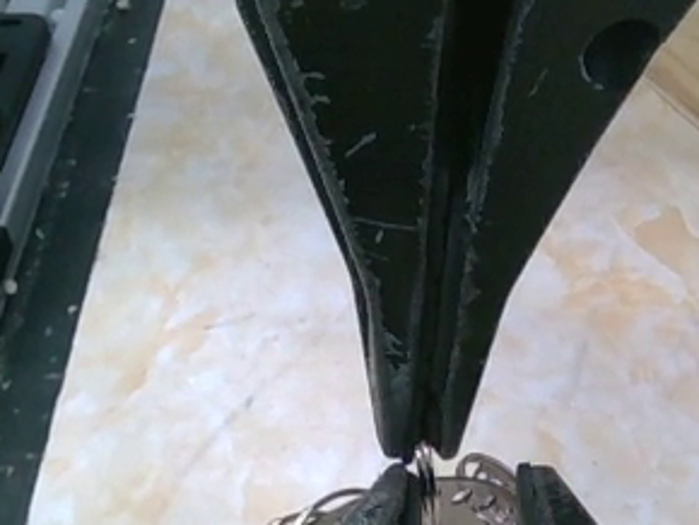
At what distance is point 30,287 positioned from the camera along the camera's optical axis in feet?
1.409

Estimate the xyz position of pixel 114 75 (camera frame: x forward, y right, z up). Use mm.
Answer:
(528, -120, 96)

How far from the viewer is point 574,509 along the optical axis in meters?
0.117

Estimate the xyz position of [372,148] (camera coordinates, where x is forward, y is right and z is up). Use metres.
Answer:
(0.102, 0.003, 0.012)

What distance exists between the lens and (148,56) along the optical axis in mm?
535

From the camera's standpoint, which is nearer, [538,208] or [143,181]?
[538,208]

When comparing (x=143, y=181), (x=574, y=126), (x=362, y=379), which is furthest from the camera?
(x=143, y=181)

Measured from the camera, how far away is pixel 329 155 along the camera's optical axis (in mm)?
103

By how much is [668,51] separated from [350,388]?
9.21 inches

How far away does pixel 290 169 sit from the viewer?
17.59 inches

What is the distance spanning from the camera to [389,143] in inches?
4.00

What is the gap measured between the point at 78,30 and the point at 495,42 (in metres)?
0.484

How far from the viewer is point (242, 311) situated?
38.7 cm

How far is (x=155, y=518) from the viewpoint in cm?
32.3

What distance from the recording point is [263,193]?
0.436m

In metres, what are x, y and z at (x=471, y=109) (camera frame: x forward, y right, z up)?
(0.103, 0.013, 0.016)

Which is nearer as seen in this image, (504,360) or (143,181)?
(504,360)

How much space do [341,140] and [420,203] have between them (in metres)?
0.013

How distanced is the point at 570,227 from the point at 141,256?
182 mm

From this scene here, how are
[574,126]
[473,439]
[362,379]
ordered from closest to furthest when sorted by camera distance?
1. [574,126]
2. [473,439]
3. [362,379]

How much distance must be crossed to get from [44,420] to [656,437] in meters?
0.231

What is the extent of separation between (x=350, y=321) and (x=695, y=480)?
0.479 ft

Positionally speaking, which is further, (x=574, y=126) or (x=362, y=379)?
(x=362, y=379)
